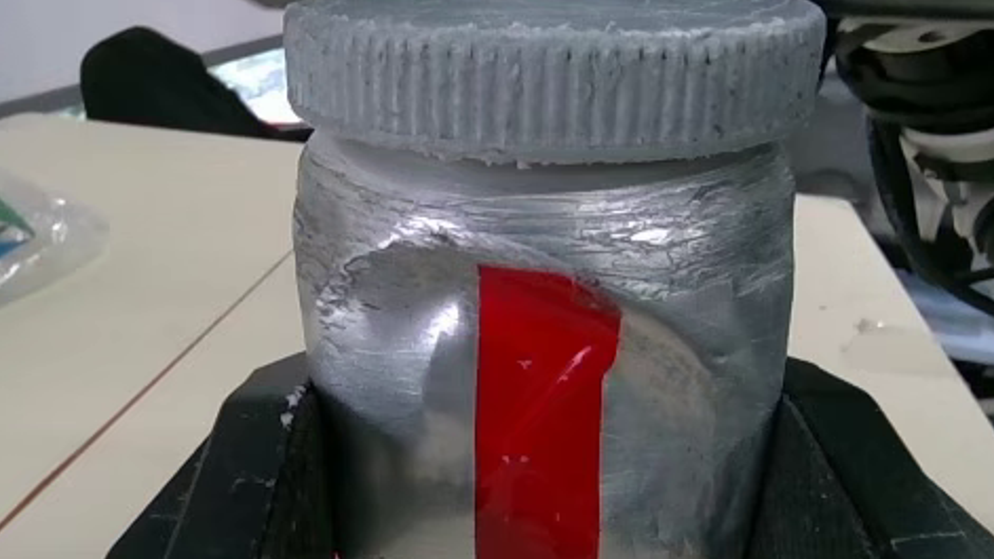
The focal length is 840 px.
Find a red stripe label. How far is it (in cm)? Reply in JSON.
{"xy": [543, 494], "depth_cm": 7.2}
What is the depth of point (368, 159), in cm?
6.9
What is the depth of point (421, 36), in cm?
6.2
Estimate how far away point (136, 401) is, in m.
0.360
